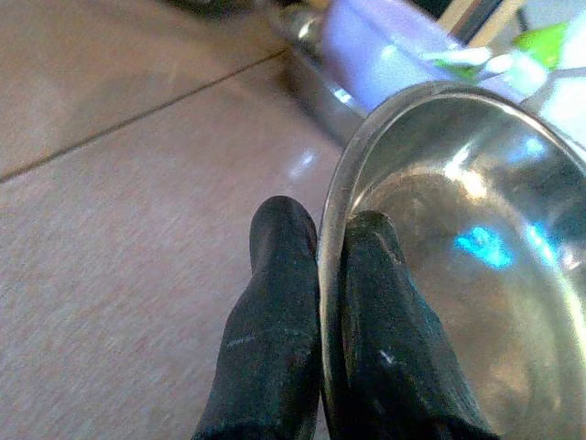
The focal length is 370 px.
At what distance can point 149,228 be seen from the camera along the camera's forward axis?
5.01 inches

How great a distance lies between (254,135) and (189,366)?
0.399 feet

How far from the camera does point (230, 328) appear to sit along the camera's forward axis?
0.201 feet

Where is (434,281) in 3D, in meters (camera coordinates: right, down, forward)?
(0.054, 0.024, 0.144)

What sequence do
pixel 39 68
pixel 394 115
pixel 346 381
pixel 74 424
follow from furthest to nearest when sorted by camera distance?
pixel 39 68 > pixel 394 115 > pixel 74 424 > pixel 346 381

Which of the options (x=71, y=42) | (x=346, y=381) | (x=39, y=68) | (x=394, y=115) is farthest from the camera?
(x=71, y=42)

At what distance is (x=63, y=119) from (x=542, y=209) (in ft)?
0.660

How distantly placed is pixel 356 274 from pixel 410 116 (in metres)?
0.071

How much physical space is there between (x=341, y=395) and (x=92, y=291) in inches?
3.12

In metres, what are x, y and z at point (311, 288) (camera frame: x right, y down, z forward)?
(0.003, 0.012, 0.065)

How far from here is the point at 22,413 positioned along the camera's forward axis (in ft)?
0.270

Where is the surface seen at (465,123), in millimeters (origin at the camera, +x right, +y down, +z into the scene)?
(66, -37, 142)

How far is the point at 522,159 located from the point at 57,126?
186mm

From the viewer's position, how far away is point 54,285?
4.01 inches

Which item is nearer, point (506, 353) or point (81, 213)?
point (81, 213)

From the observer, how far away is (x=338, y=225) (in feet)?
0.251

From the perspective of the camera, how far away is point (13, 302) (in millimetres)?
95

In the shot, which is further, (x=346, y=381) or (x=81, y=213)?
(x=81, y=213)

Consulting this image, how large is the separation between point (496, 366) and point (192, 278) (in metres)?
0.119

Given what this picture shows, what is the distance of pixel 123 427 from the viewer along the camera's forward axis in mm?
89

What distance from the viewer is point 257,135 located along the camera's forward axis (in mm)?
193

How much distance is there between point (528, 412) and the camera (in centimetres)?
13.7

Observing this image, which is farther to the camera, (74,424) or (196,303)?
(196,303)
